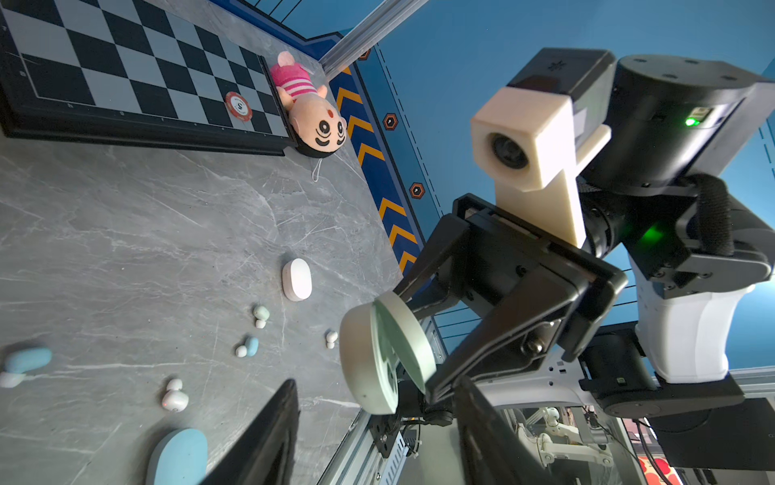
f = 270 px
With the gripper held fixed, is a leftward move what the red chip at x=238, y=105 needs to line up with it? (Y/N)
N
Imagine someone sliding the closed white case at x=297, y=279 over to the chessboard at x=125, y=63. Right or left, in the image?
left
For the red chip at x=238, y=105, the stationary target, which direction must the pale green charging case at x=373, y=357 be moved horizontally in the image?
left
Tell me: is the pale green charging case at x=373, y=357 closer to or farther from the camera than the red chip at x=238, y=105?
closer
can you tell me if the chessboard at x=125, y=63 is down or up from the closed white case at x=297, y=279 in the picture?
up
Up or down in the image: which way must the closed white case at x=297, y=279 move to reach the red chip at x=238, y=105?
up
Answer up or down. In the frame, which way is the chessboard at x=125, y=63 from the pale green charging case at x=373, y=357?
up
